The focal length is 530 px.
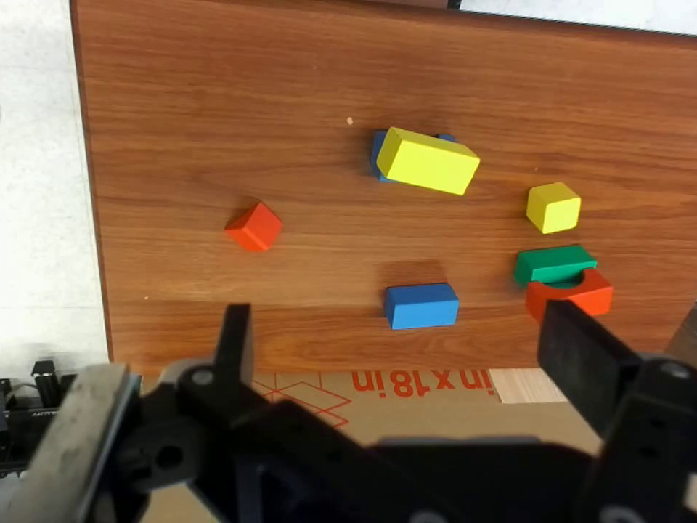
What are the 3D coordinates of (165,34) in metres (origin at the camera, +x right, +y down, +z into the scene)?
(-0.123, -0.152, 0.349)

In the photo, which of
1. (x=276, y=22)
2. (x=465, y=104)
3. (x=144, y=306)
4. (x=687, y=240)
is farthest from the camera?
(x=687, y=240)

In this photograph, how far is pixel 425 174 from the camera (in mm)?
377

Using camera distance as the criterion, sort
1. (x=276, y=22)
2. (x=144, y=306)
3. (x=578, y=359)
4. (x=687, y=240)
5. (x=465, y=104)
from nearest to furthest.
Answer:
(x=578, y=359)
(x=276, y=22)
(x=465, y=104)
(x=144, y=306)
(x=687, y=240)

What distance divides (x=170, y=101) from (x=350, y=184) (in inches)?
6.02

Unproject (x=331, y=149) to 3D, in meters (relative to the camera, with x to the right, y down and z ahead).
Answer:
(-0.014, -0.088, 0.418)

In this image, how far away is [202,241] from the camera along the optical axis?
0.442 meters

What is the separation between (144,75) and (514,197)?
317 millimetres

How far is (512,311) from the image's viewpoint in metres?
0.560

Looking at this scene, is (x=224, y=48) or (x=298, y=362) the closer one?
(x=224, y=48)

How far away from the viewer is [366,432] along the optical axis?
20.43 inches

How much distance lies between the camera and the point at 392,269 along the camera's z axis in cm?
49.9

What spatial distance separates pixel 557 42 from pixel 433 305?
0.777 ft

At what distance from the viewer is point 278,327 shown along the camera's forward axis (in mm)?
513

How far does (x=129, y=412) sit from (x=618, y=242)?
52.5cm

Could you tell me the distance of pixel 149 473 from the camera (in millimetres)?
110

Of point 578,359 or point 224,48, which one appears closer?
point 578,359

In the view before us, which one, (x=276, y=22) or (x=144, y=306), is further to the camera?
(x=144, y=306)

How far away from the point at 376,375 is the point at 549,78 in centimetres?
33.1

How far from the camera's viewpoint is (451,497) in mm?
84

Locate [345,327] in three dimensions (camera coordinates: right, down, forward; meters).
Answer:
(-0.003, 0.066, 0.530)

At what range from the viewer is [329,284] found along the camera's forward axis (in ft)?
1.623
